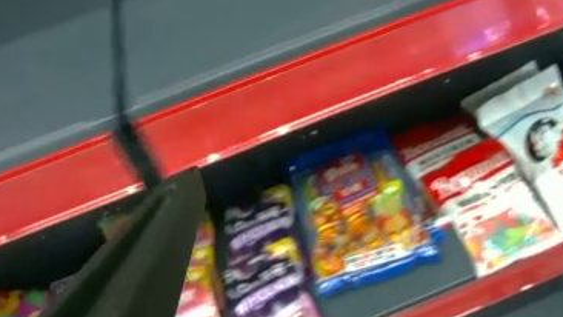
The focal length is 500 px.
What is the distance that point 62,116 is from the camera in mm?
354

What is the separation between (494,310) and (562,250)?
1.301ft

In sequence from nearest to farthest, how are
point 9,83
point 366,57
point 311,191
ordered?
point 366,57 → point 9,83 → point 311,191

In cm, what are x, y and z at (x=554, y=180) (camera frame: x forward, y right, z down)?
(63.0, 36.2, 2.8)

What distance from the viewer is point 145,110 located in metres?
0.330

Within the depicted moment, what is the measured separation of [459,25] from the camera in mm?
311

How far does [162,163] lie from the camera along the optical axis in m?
0.338

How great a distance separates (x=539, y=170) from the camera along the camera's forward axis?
2.104 feet

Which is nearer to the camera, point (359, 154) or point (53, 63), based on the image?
point (53, 63)

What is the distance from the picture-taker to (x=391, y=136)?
784mm

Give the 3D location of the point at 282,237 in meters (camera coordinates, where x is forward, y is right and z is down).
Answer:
(0.717, 0.002, 0.113)

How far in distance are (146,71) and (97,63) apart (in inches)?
1.80

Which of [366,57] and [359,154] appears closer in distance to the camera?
[366,57]

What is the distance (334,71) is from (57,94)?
0.616 feet

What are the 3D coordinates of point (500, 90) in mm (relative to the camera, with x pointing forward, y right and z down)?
(749, 334, -105)

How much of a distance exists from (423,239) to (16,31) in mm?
479

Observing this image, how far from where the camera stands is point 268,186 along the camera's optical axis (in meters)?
0.789

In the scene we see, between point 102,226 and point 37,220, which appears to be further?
point 102,226

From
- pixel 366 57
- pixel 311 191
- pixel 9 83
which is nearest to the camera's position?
pixel 366 57

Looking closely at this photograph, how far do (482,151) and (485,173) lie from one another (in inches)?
1.47

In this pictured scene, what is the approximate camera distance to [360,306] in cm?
62.9

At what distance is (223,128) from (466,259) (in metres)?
0.427

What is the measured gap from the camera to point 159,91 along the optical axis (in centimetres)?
33.3
